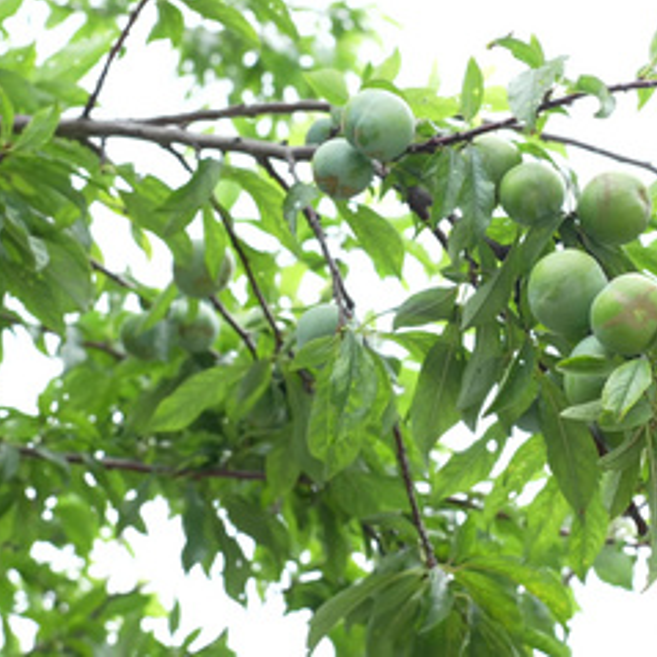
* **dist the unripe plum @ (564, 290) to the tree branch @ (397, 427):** 22 cm
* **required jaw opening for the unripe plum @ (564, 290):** 3 cm
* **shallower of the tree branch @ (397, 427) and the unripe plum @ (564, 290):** the unripe plum
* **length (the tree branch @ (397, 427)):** 21 cm
